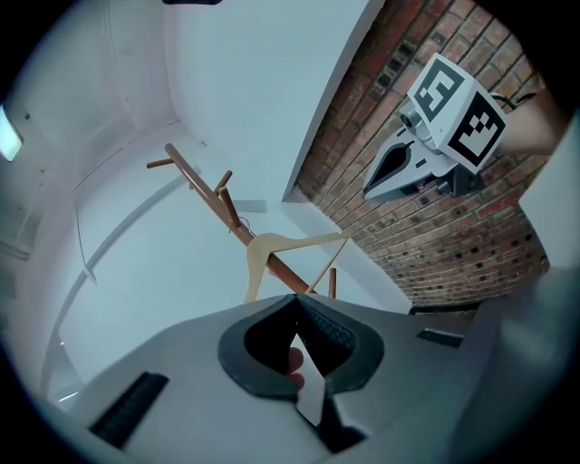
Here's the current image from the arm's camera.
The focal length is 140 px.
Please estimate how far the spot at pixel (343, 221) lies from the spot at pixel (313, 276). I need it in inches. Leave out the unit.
14.9
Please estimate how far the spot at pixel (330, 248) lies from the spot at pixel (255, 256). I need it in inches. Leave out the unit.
25.4
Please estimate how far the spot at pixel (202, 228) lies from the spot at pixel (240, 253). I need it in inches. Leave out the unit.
11.9
